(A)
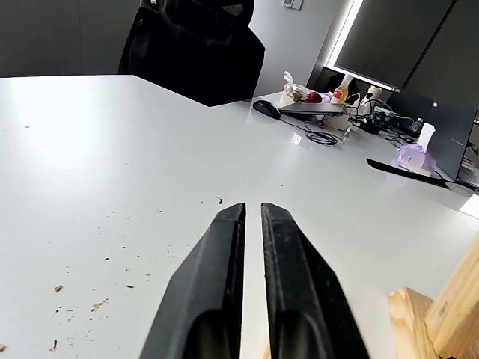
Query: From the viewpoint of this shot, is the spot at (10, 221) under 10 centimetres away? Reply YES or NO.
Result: NO.
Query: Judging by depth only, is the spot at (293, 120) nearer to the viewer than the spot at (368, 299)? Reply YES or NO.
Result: NO.
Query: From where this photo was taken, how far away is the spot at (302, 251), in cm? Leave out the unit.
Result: 6.6
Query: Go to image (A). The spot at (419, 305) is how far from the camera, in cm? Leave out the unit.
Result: 21.6
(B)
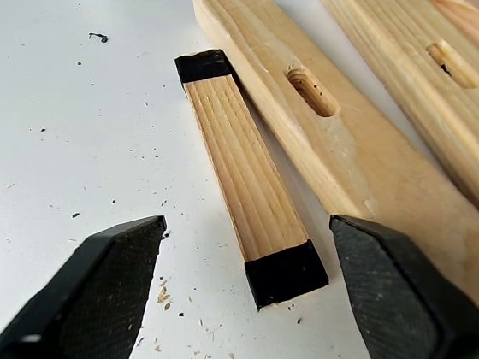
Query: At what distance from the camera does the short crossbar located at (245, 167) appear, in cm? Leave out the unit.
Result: 11.7
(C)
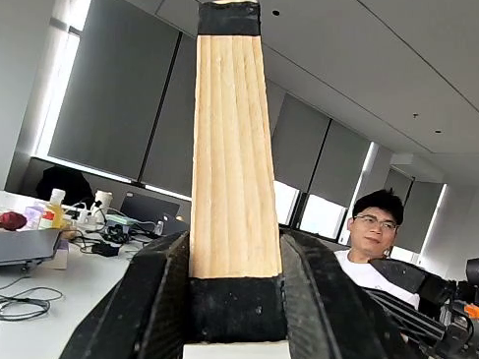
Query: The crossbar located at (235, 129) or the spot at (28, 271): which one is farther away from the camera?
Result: spot at (28, 271)
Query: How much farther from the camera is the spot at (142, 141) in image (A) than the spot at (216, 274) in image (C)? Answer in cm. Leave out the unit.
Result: 26.6
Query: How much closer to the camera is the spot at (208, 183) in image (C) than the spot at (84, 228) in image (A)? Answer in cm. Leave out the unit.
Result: 9.4
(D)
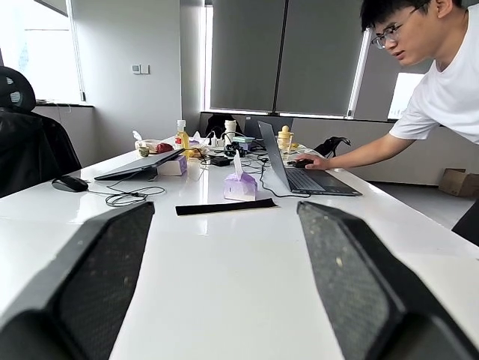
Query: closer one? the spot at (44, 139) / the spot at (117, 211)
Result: spot at (117, 211)
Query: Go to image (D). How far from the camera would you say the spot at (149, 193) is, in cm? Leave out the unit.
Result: 67.4
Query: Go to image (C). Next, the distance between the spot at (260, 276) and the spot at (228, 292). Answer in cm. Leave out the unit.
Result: 1.1
